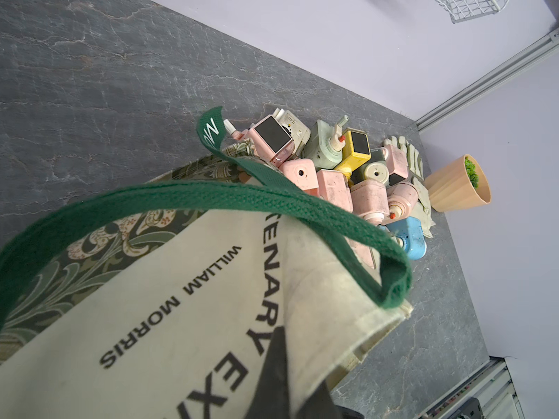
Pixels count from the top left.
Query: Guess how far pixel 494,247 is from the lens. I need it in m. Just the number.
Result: 0.642
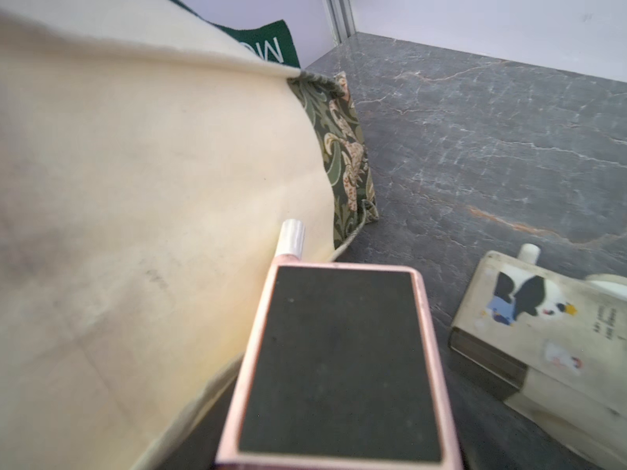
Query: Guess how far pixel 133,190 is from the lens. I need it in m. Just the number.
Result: 0.087
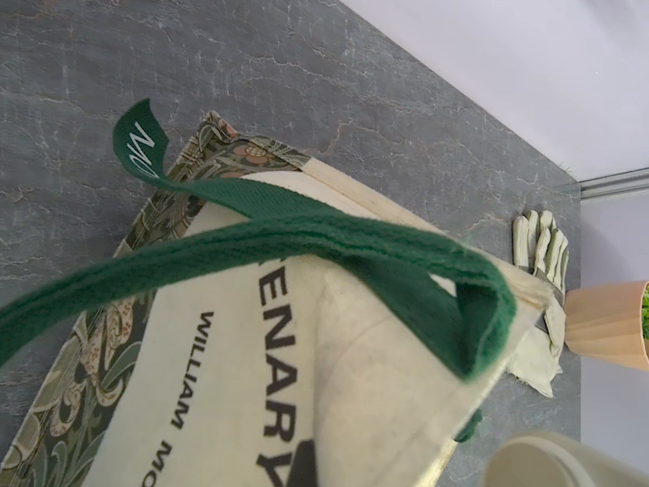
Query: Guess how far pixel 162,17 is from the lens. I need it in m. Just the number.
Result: 0.318
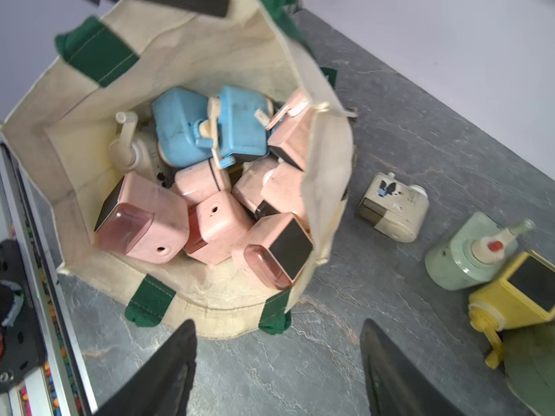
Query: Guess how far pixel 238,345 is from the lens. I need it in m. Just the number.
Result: 0.306
